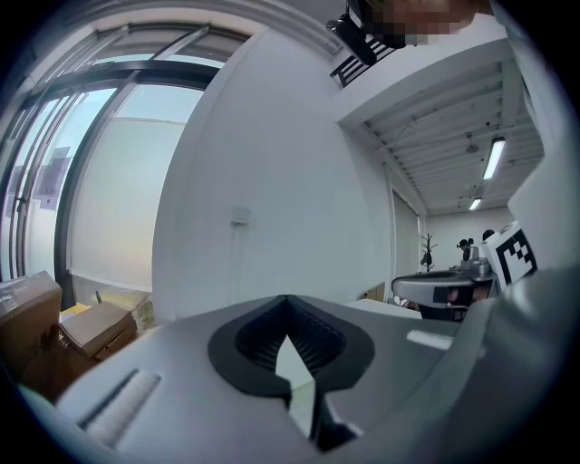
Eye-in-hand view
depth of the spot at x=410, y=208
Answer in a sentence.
By my estimate, the spot at x=410, y=208 is 2.990 meters from the camera.

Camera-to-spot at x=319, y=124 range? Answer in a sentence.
The spot at x=319, y=124 appears at a camera distance of 1.041 meters.

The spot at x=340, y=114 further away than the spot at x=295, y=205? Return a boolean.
True

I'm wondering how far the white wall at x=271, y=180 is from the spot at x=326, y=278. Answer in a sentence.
A string stretched from the spot at x=326, y=278 to the white wall at x=271, y=180 would measure 0.733 meters.

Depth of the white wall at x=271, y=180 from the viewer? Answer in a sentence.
The distance between the lens and the white wall at x=271, y=180 is 0.749 meters.

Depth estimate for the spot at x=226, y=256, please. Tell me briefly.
The depth of the spot at x=226, y=256 is 0.596 meters.

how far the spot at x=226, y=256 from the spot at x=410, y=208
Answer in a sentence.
Going straight from the spot at x=226, y=256 to the spot at x=410, y=208 covers 4.419 meters.

